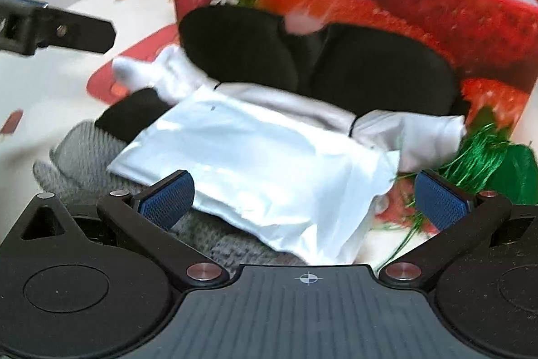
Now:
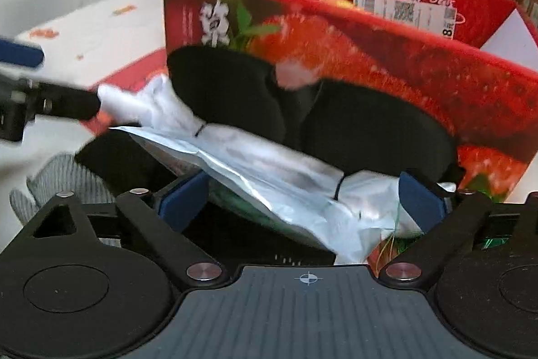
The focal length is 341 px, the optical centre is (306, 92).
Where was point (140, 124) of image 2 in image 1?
[156, 89]
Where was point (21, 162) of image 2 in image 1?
[36, 144]
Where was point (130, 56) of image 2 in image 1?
[138, 35]
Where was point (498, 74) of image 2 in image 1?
[491, 6]
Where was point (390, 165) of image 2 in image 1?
[400, 102]
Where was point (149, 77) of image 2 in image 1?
[161, 49]
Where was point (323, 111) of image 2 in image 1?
[332, 55]
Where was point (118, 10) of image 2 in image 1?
out of view
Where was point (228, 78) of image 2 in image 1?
[240, 34]
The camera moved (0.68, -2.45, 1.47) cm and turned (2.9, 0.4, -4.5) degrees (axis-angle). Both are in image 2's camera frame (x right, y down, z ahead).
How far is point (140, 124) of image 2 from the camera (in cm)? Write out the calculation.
Same point in image 1: (156, 89)
Lens distortion: too large to triangulate
Depth by eye ~ 25.5 cm
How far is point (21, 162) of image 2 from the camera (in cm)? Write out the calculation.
Same point in image 1: (36, 144)
Lens distortion: too large to triangulate
Depth by eye ~ 21.0 cm
